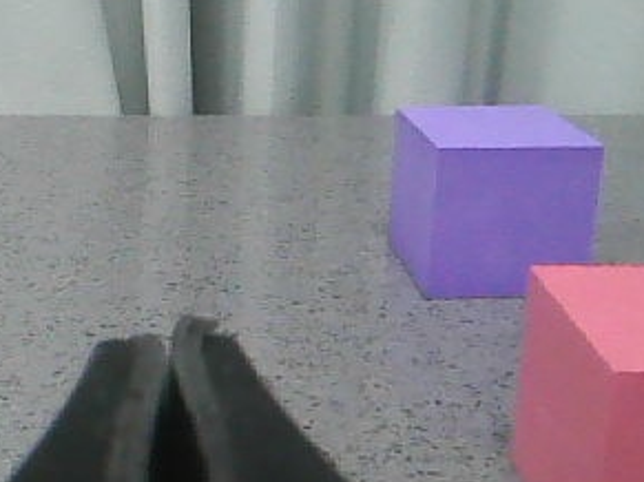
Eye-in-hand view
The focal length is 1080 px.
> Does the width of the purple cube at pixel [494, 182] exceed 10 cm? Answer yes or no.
No
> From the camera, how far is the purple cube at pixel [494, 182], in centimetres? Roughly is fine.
~40 cm
